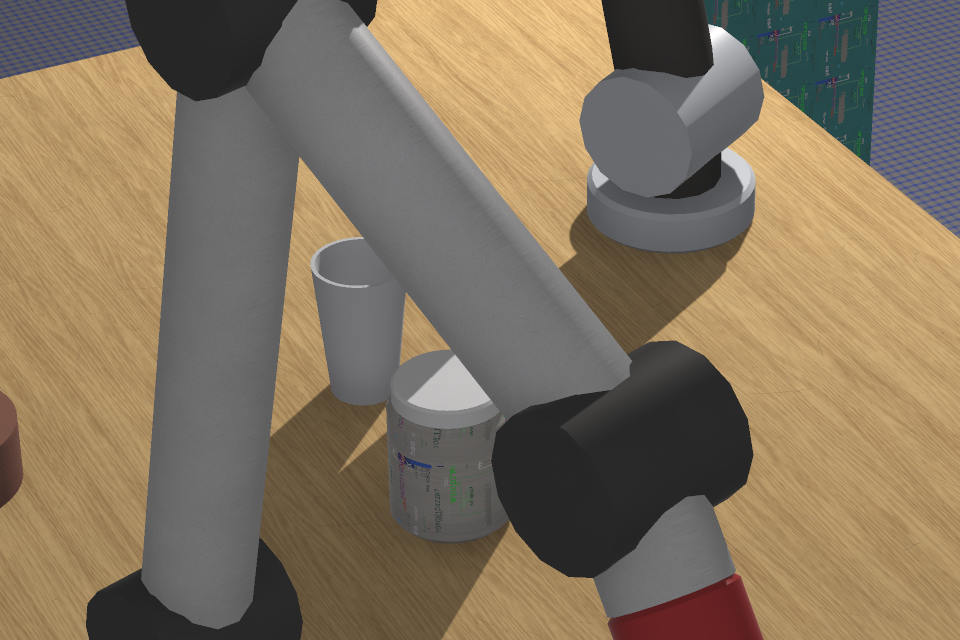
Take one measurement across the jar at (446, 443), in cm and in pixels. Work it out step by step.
Physical span ≈ 13.0 cm
Edge pixels: (443, 350), (451, 543)
Span in the image = √((451 - 443)² + (543 - 350)²) = 193 px
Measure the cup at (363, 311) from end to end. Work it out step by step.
Physical span ≈ 11.9 cm
Edge pixels: (351, 238), (378, 402)
Span in the image = √((378 - 351)² + (402 - 238)²) = 166 px
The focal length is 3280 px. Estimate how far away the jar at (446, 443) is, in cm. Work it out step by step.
Distance from the camera = focal length × physical span / span in the image = 3280 × 13.0 / 193 = 220.9 cm
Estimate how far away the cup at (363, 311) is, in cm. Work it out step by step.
Distance from the camera = focal length × physical span / span in the image = 3280 × 11.9 / 166 = 235.1 cm
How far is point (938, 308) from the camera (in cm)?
245.6
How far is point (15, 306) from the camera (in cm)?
248.0
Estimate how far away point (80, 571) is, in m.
2.194
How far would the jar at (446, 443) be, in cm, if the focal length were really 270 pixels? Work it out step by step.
Distance from the camera = focal length × physical span / span in the image = 270 × 13.0 / 193 = 18.2 cm
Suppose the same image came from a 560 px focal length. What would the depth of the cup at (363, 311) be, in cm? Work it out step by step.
Distance from the camera = focal length × physical span / span in the image = 560 × 11.9 / 166 = 40.1 cm
